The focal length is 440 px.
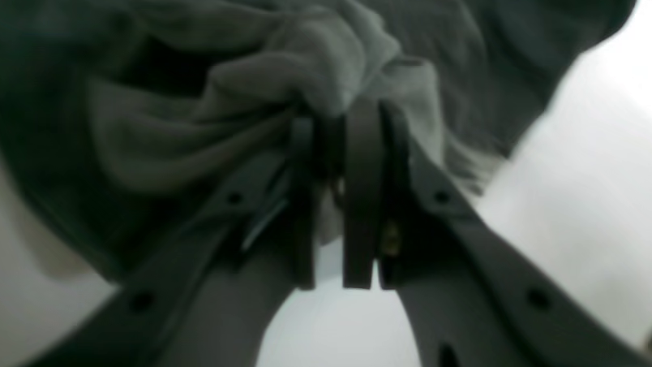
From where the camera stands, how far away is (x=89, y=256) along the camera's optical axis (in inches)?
8.23

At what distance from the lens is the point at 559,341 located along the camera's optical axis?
0.06m

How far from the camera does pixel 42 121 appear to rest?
0.690 feet

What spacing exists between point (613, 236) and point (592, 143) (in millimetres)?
76

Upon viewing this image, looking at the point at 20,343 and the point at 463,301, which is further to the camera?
the point at 20,343

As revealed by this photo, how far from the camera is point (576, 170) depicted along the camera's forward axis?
33.9cm

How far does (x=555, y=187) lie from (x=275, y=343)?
23.4 centimetres

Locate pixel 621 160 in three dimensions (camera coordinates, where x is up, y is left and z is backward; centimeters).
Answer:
(1.9, -24.8, -35.7)

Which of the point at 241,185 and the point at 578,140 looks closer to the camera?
the point at 241,185

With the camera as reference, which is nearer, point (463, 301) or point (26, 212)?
point (463, 301)

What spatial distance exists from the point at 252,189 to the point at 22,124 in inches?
7.02

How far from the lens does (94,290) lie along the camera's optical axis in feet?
0.69

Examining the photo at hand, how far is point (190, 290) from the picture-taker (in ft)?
0.21

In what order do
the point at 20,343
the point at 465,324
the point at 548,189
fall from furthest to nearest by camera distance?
the point at 548,189, the point at 20,343, the point at 465,324

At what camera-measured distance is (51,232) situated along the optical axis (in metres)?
0.21

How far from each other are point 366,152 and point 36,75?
0.19 metres

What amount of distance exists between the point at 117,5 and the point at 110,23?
12 mm

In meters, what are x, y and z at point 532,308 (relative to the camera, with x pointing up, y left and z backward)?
(-0.017, -0.028, -0.060)

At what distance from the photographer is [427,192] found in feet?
0.29

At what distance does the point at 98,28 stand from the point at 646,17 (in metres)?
0.48

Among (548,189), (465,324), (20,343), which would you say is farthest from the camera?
(548,189)

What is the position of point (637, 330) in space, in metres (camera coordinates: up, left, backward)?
(-0.109, -0.230, -0.321)

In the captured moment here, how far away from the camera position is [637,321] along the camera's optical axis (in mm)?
323
